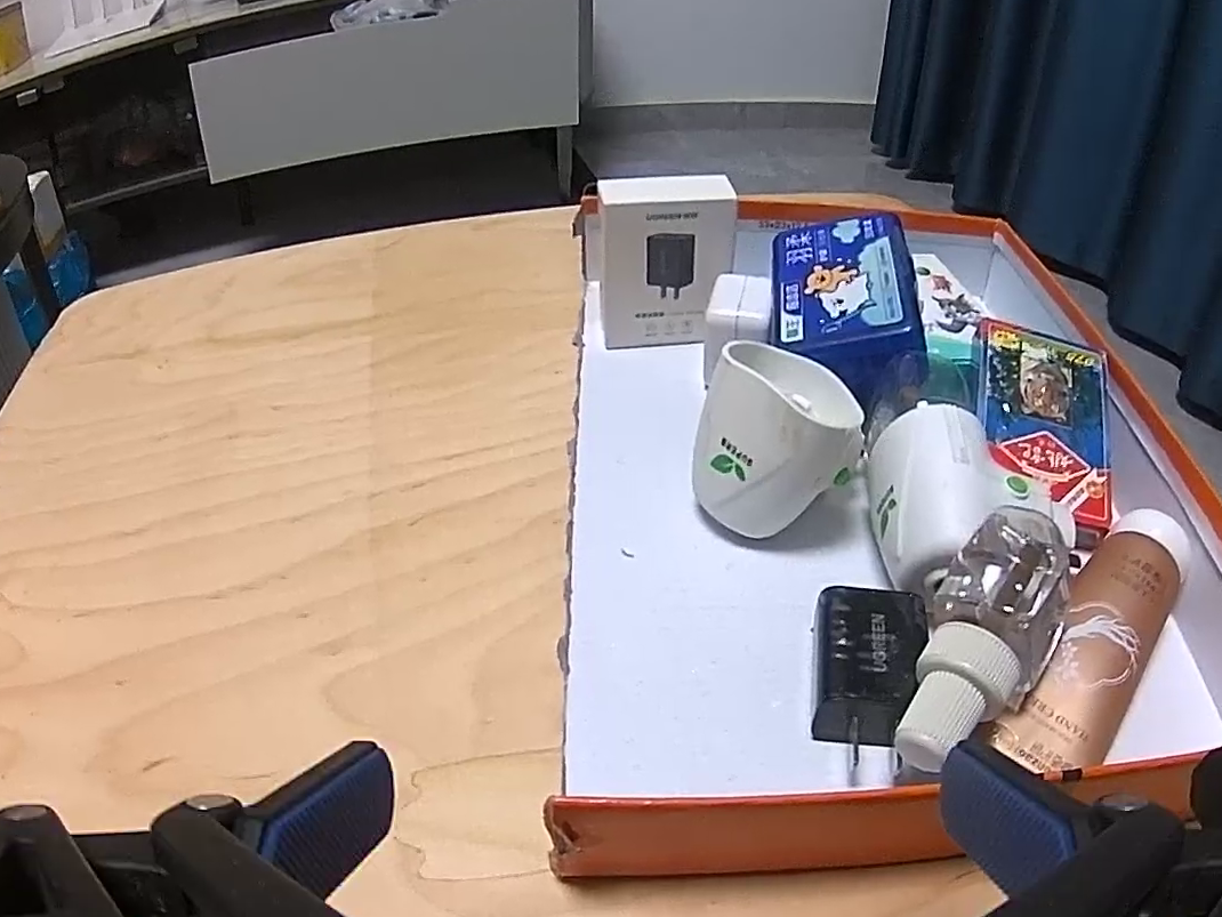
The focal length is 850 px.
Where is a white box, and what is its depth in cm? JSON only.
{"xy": [669, 231], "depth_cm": 34.6}
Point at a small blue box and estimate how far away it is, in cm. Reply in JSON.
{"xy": [846, 308], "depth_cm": 32.0}
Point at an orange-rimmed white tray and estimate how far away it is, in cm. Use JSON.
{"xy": [694, 766], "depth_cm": 24.1}
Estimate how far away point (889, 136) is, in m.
1.675
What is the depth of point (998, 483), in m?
0.264
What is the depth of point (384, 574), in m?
0.285
